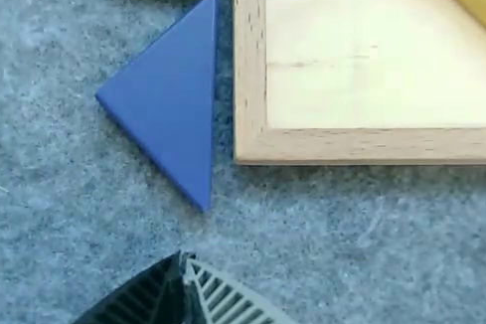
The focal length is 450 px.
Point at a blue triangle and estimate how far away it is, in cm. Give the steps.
Location: (161, 97)
Edge pixels: (96, 97), (213, 100)
Apparent span = √((213 − 96)² + (100 − 97)²) = 117 px
True span ≈ 3.3 cm
Distance from the camera = focal length × true span ÷ apparent span = 450 × 3.3 ÷ 117 = 12.7 cm
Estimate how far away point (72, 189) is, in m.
0.134
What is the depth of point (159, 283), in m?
0.115
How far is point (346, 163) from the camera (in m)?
0.130
